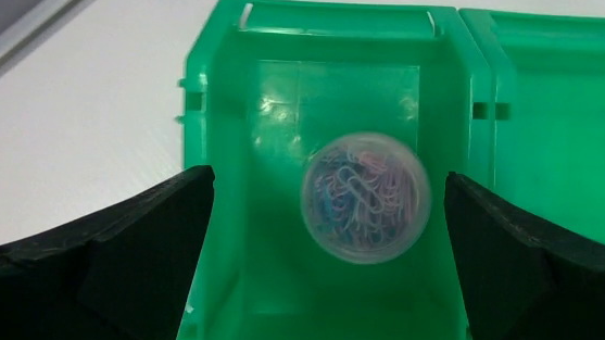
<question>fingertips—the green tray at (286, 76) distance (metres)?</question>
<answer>0.106 m</answer>
